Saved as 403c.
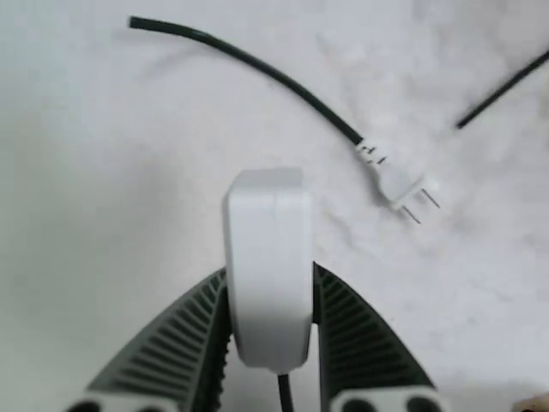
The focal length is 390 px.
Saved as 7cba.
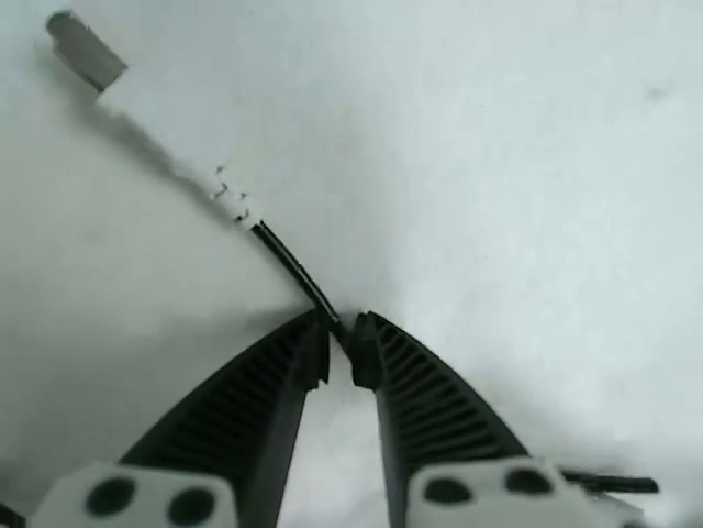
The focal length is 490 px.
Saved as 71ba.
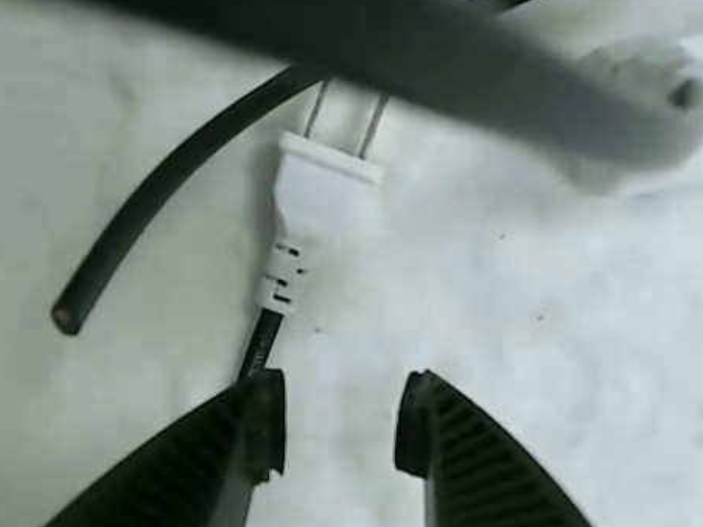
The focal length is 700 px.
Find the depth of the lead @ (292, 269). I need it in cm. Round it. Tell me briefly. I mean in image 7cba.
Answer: Estimated at 12 cm.
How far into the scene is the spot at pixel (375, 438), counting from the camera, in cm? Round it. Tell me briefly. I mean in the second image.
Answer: 13 cm or so.
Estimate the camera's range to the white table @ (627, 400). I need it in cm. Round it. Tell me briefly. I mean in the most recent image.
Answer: That's 16 cm.
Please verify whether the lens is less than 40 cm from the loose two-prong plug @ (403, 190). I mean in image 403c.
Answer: yes
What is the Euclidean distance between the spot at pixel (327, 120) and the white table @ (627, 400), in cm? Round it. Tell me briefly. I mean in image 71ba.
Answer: ~9 cm
